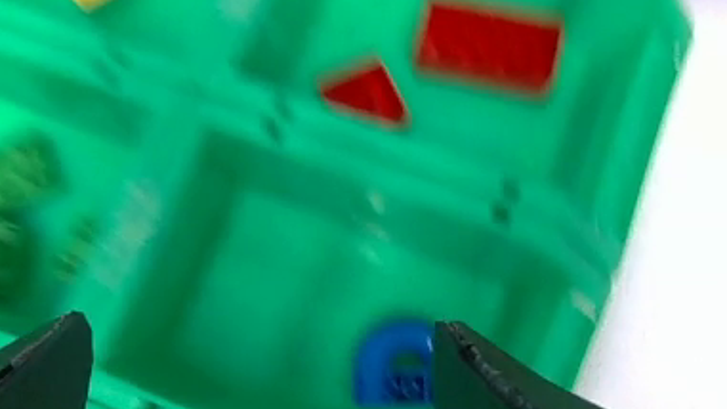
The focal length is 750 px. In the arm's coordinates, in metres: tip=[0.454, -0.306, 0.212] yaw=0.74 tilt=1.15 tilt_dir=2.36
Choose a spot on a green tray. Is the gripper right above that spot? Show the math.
Green tray: at (266, 224)
Going straight down, the gripper lands at: (323, 395)
Gap right in the image ≈ -0.027 m
Gap up in the image ≈ 0.079 m
Image right, in the arm's axes = (cos(yaw), sin(yaw)) = (cos(0.74), sin(0.74)) = (0.738, 0.674)
Image up, in the arm's axes = (-sin(yaw), cos(yaw)) = (-0.674, 0.738)
Move = gap right · image right + gap up · image up = -0.027 · (0.738, 0.674) + 0.079 · (-0.674, 0.738) = (-0.073, 0.040) m
New position = tip + move = (0.454, -0.306) + (-0.073, 0.040) = (0.381, -0.266) m
Distance to move = √((-0.073)² + 0.040²) = 0.083 m
Lined up (within 0.02 m)? 0.083 ≥ 0.02, so no
